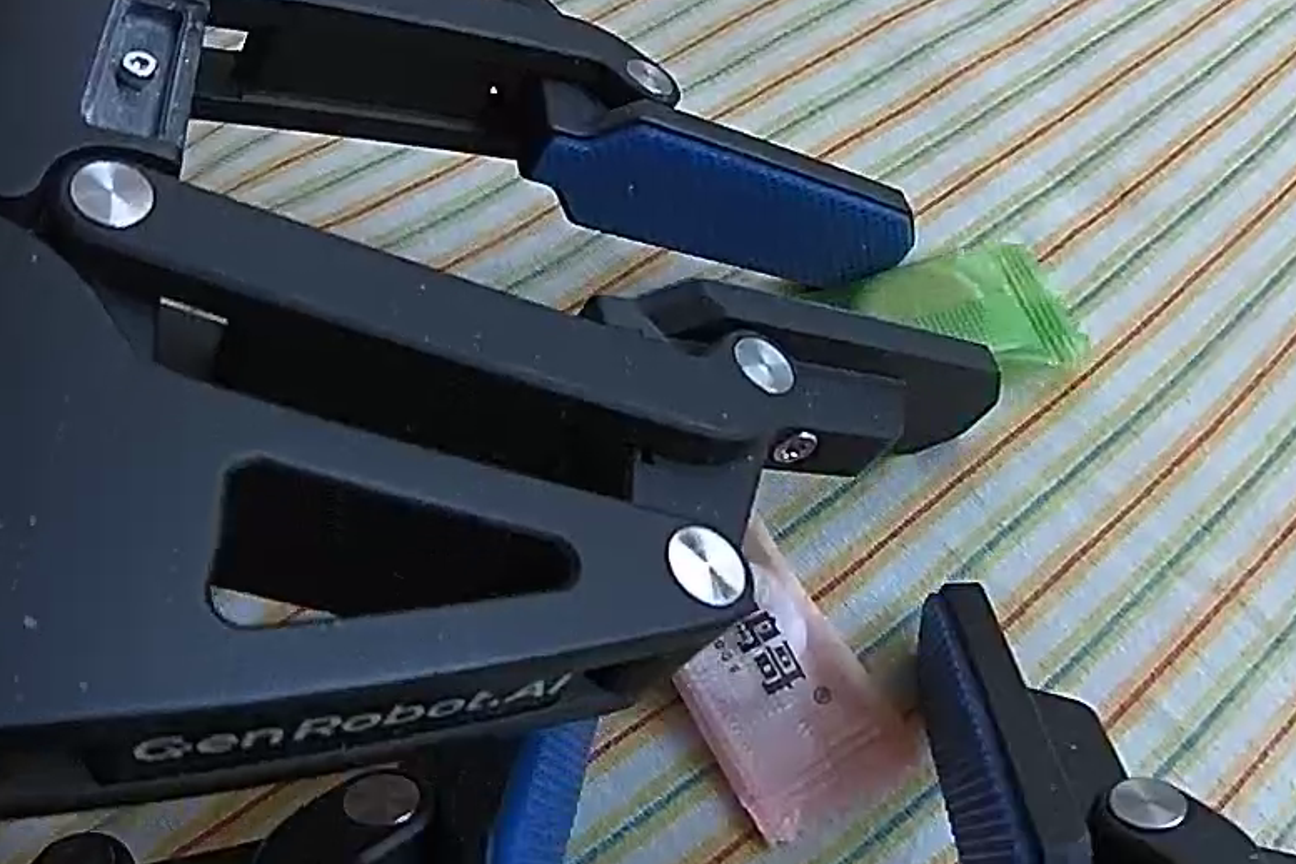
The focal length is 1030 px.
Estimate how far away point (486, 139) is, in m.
0.127
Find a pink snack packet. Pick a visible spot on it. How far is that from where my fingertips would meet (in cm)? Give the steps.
Where the fingertips would meet: at (758, 629), depth ≈ 12.9 cm
Pink snack packet: at (796, 714), depth ≈ 11.6 cm
Ahead = object depth - fingertip depth = 11.6 - 12.9 = -1.3 cm
Right of the fingertips ≈ 0.4 cm
Down from the fingertips ≈ 0.7 cm
Total distance = sqrt(ahead^2 + right^2 + down^2) = sqrt((-1.3)^2 + 0.4^2 + 0.7^2) = 1.5 cm
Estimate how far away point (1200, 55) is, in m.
0.184
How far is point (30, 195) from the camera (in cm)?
6.3
